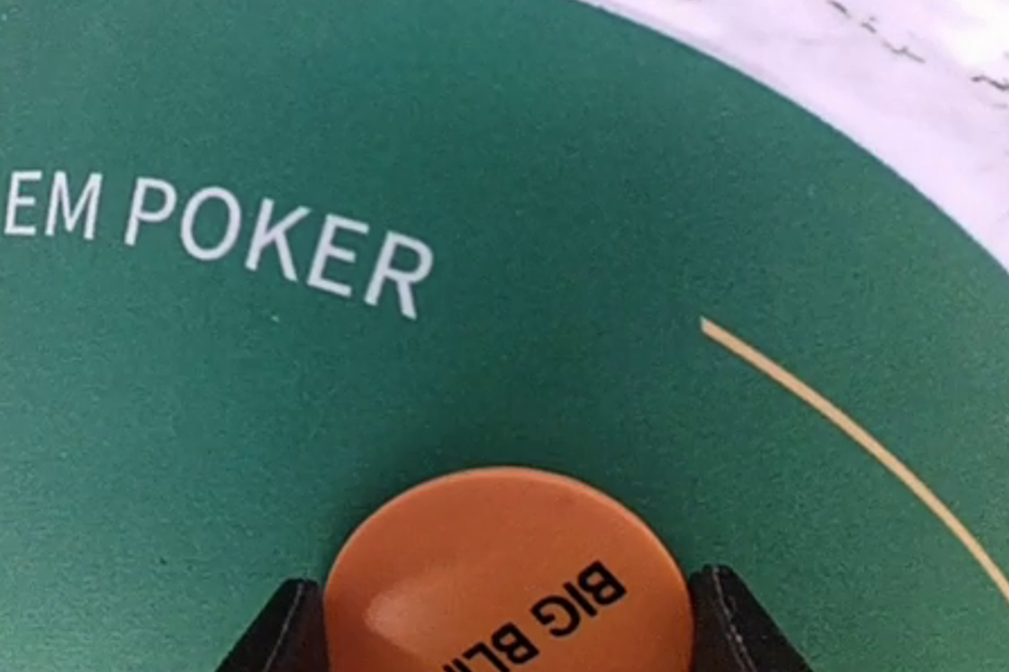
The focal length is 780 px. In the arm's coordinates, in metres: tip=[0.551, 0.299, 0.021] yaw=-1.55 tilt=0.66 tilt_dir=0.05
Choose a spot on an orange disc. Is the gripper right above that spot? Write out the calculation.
Orange disc: pixel (507, 614)
Spot straight below the gripper: (506, 618)
Error right in the image: about 0.000 m
Error up in the image: about 0.004 m
Image right, in the arm's axes = (cos(yaw), sin(yaw)) = (cos(-1.55), sin(-1.55)) = (0.021, -1.000)
Image up, in the arm's axes = (-sin(yaw), cos(yaw)) = (1.000, 0.021)
Move = error right * image right + error up * image up = 0.000 * (0.021, -1.000) + 0.004 * (1.000, 0.021) = (0.004, 0.000) m
Target = tip + move = (0.551, 0.299) + (0.004, 0.000) = (0.555, 0.299) m
Length of the move = sqrt(0.004^2 + 0.000^2) = 0.004 m
Lined up (within 0.02 m)? 0.004 < 0.02, so yes
